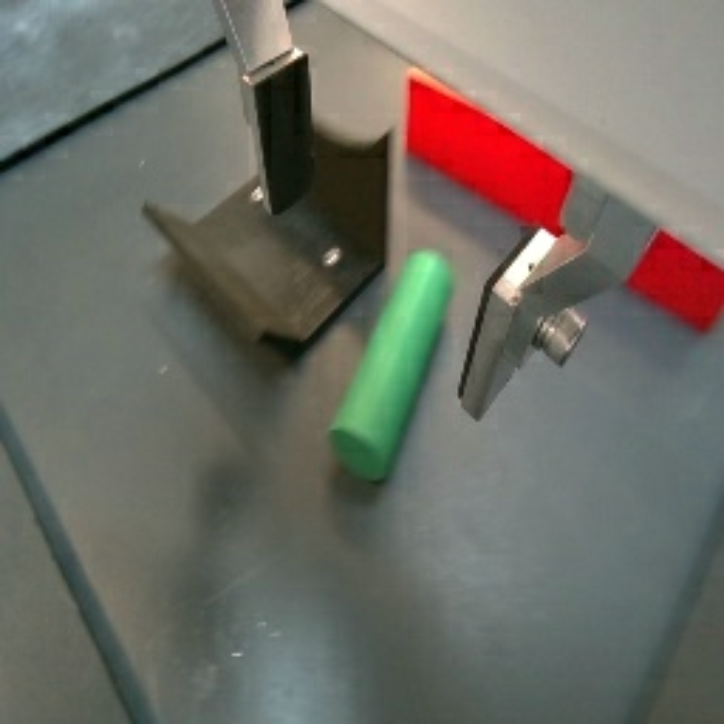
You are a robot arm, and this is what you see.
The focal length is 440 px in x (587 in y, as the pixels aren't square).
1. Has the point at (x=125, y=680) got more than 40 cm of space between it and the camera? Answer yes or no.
No.
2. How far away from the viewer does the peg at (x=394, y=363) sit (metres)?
About 0.224 m.
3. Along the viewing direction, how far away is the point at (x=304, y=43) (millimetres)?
About 447 mm.
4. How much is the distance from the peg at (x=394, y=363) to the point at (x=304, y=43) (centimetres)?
About 33.8 cm.
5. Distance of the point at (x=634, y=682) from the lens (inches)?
About 7.2 in.
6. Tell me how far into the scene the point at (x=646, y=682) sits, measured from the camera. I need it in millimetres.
About 182 mm.
